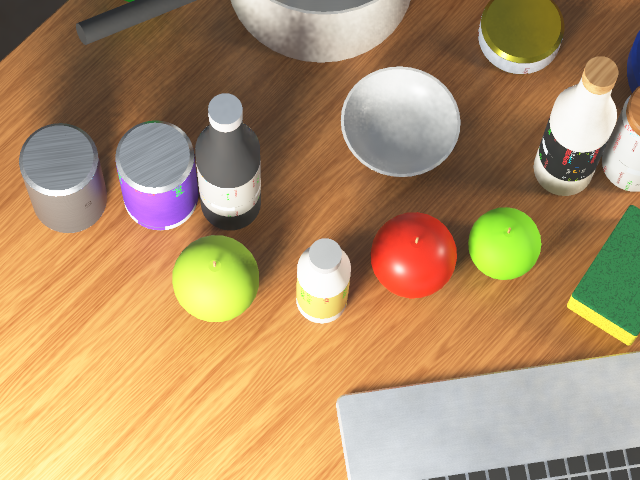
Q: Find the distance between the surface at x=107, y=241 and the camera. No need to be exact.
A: Approx. 1.8 m.
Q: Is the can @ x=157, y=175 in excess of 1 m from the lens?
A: Yes.
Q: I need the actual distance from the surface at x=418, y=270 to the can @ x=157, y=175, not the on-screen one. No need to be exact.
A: Approx. 0.3 m.
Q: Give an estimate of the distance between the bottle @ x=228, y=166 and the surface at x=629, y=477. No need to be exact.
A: Approx. 0.5 m.
